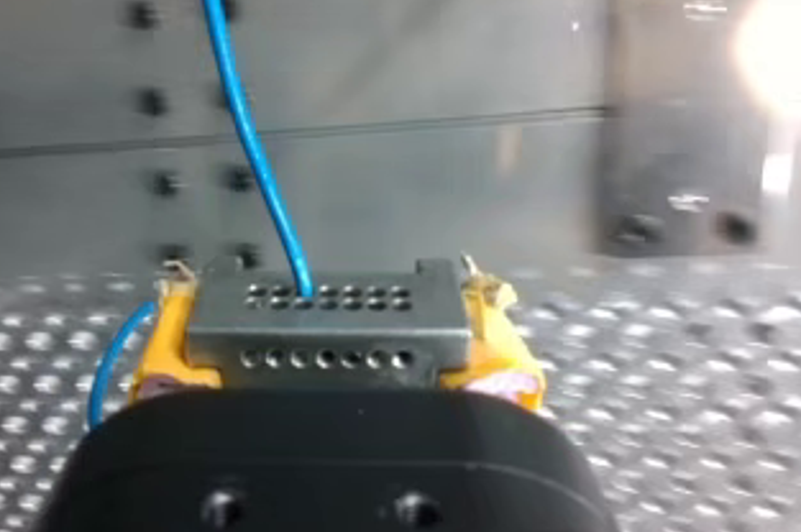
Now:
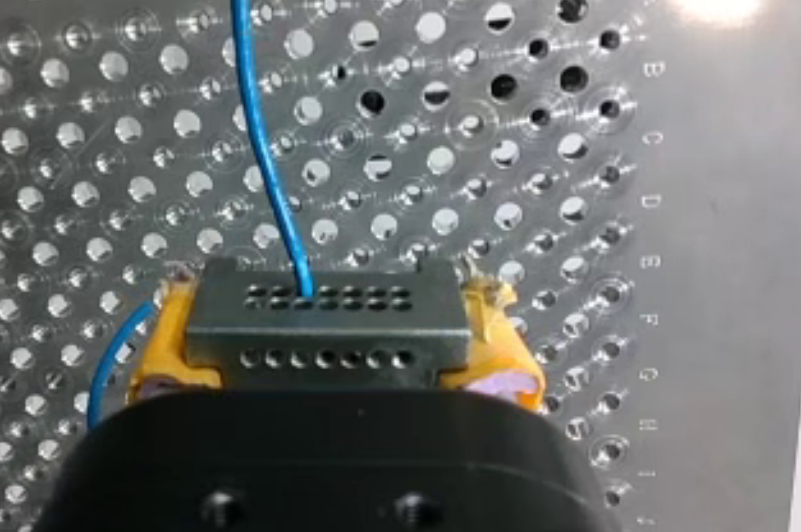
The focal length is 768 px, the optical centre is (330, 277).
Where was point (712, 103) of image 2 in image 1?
out of view
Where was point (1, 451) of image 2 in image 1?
out of view
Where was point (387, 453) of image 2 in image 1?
on the gripper
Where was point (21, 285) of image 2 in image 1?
hidden
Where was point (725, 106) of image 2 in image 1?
out of view
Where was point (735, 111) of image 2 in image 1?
out of view
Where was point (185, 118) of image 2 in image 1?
hidden
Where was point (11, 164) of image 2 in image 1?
hidden
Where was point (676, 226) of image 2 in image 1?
out of view
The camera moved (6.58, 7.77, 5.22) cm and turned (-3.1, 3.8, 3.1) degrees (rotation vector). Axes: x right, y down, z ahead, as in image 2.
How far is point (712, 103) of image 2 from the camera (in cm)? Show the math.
Match in image 1: out of view, so can't triangulate
Estimated depth ~ 24.5 cm
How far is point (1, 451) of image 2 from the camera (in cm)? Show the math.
Match in image 1: out of view, so can't triangulate
Estimated depth ~ 32.9 cm
